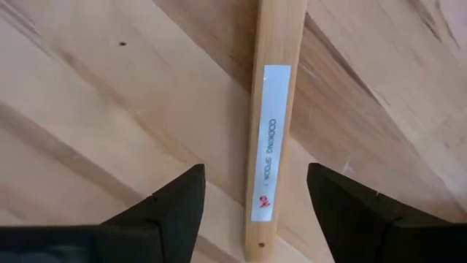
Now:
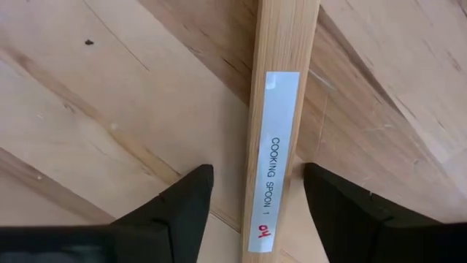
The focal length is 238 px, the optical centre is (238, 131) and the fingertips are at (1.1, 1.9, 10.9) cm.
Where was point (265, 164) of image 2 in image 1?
[264, 142]
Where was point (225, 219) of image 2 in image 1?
[230, 194]
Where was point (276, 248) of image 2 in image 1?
[275, 216]
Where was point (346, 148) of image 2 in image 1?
[332, 130]
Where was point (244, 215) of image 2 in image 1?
[247, 190]
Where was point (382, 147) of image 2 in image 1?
[363, 130]
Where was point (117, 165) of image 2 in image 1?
[142, 147]
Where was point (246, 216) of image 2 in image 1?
[249, 190]
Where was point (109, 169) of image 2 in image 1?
[134, 151]
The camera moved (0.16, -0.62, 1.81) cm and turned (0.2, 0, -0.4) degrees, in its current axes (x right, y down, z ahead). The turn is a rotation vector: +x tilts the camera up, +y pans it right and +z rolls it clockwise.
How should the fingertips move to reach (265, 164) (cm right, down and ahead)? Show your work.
Same point in image 1: (264, 142)
Lens distortion: small
With the camera's turn undone = (264, 142) rotated by (-0.2, 0, 0.4) degrees = (264, 143)
Shift in y = 143 - 164 = -21 px
Pixels from centre = 143 - 131 = 12 px
Depth = (focal length × move down - pixels from centre × move ahead) / shift = (238 × (-0.62) - 12 × 1.81) / (-21) = (-147.56 - 21.72) / (-21) = -169.28 / (-21) = 8.1 cm
Right of the camera = (x - centre x) × depth / focal length = (265 - 238) × 8.1 / 238 = 0.9 cm
Down from the camera = (y - centre y) × depth / focal length = (164 - 131) × 8.1 / 238 = 1.1 cm
From the fingertips = (right, down, depth) - fingertips = (0.9, 1.1, 8.1) - (1.1, 1.9, 10.9) = (-0.2, -0.8, -2.8) cm
If I closed now, would that point be between the fingertips? maybe
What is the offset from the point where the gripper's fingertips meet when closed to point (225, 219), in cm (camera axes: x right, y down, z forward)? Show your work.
Same point in image 1: (230, 194)
Lens distortion: small
With the camera's turn undone = (230, 194) rotated by (-0.2, 0, 0.4) degrees = (230, 195)
Shift in y = 195 - 219 = -24 px
Pixels from centre = 195 - 131 = 64 px
Depth = (focal length × move down - pixels from centre × move ahead) / shift = (238 × (-0.62) - 64 × 1.81) / (-24) = (-147.56 - 115.84) / (-24) = -263.4 / (-24) = 11.0 cm
Right of the camera = (x - centre x) × depth / focal length = (225 - 238) × 11.0 / 238 = -0.6 cm
Down from the camera = (y - centre y) × depth / focal length = (219 - 131) × 11.0 / 238 = 4.1 cm
From the fingertips = (right, down, depth) - fingertips = (-0.6, 4.1, 11.0) - (1.1, 1.9, 10.9) = (-1.7, 2.2, 0.1) cm
If I closed now, would that point be between the fingertips? no
